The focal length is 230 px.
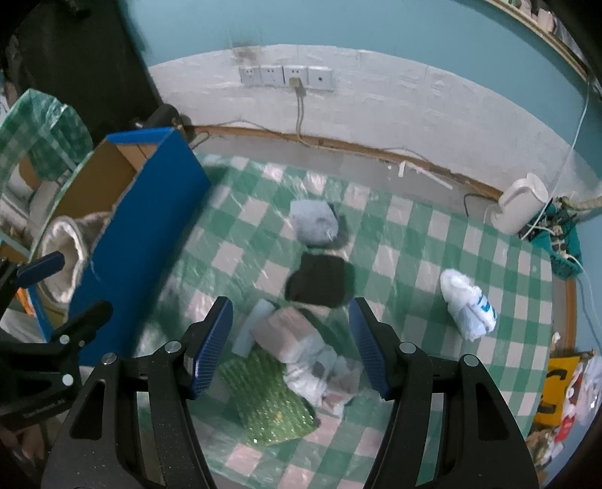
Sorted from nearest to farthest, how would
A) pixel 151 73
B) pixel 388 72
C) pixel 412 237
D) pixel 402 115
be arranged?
pixel 412 237 → pixel 388 72 → pixel 402 115 → pixel 151 73

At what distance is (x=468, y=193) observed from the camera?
0.711m

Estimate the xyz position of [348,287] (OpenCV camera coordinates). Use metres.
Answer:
(0.067, 0.051, 0.261)

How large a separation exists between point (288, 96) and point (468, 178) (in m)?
0.769

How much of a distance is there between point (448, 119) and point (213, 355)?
84.6 cm

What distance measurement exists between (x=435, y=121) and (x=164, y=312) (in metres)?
0.866

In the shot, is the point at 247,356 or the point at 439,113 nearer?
the point at 247,356

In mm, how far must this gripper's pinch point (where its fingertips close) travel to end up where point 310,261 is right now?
106

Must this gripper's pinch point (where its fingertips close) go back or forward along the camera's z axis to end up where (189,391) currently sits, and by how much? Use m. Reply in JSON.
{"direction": "back", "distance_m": 0.069}

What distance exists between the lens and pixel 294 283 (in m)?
0.225

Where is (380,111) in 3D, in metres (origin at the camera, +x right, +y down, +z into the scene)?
(0.299, -0.444, 0.650)

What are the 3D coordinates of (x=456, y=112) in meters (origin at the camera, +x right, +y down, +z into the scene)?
(0.528, -0.418, 0.509)

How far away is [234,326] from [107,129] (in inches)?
39.43

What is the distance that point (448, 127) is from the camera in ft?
1.881

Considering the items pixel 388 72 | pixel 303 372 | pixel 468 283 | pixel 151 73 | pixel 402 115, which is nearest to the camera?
pixel 303 372

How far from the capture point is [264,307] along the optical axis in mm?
246

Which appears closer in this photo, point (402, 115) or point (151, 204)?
point (151, 204)

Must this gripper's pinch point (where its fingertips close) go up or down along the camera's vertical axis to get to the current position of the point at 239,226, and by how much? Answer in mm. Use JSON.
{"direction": "up", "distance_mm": 58}

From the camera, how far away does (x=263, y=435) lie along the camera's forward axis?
0.177 meters

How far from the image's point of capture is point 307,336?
20.5cm

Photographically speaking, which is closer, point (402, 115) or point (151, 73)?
point (402, 115)

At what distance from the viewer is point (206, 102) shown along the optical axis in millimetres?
840

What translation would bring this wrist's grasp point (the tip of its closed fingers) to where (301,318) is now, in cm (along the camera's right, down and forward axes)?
(0.9, 3.9, 9.7)

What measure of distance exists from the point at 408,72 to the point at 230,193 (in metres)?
0.632

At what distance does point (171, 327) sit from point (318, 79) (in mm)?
778

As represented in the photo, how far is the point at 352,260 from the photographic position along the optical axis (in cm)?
27.2

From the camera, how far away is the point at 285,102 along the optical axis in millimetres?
754
